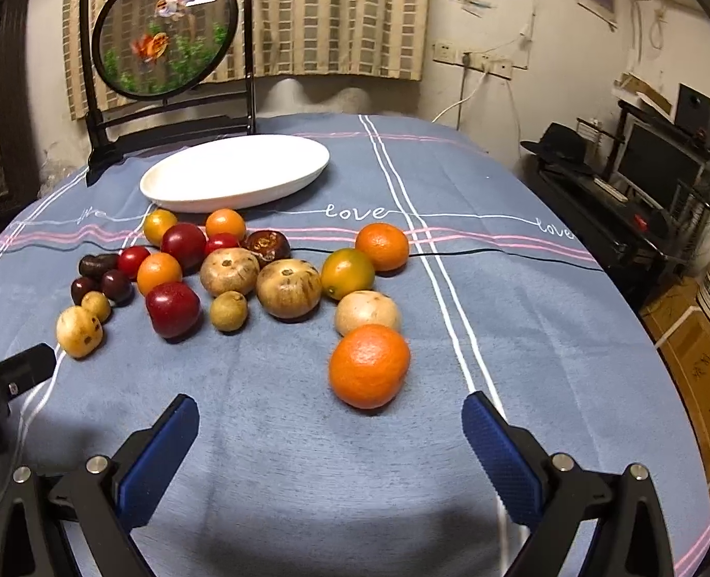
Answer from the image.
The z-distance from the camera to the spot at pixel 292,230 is 30 cm.
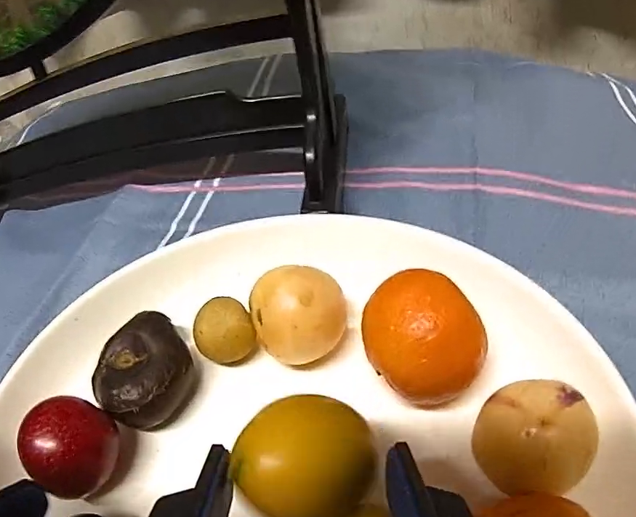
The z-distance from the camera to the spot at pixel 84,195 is 31 cm.
